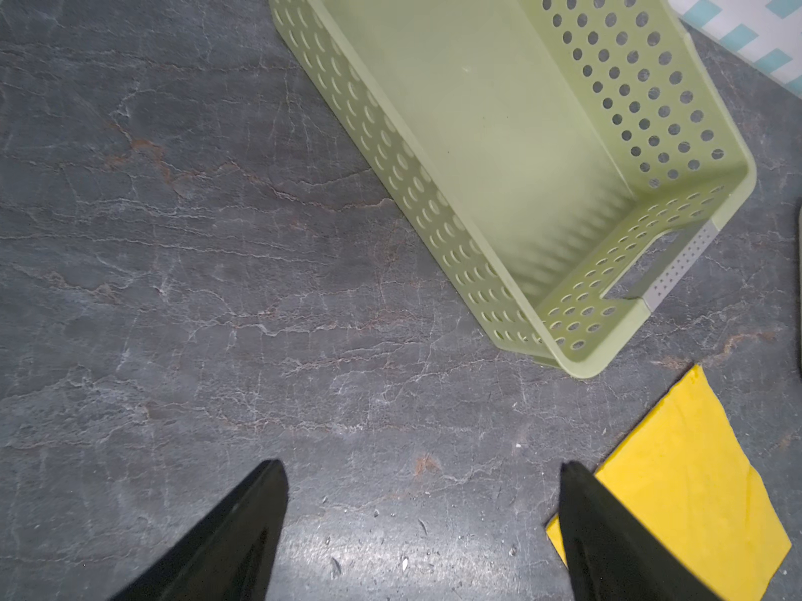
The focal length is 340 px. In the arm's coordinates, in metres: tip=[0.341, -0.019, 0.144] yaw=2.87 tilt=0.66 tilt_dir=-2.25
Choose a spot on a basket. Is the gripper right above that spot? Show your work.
Basket: at (539, 123)
Spot straight below the gripper: (356, 400)
Offset right in the image ≈ 0.147 m
Offset up in the image ≈ 0.203 m
Image right, in the arm's axes = (cos(yaw), sin(yaw)) = (cos(2.87), sin(2.87)) = (-0.963, 0.268)
Image up, in the arm's axes = (-sin(yaw), cos(yaw)) = (-0.268, -0.963)
Move = offset right × image right + offset up × image up = 0.147 × (-0.963, 0.268) + 0.203 × (-0.268, -0.963) = (-0.196, -0.156) m
Target = tip + move = (0.341, -0.019) + (-0.196, -0.156) = (0.145, -0.175) m
Length of the move = √((-0.196)² + (-0.156)²) = 0.251 m
Lined up (within 0.02 m)? 0.251 ≥ 0.02, so no
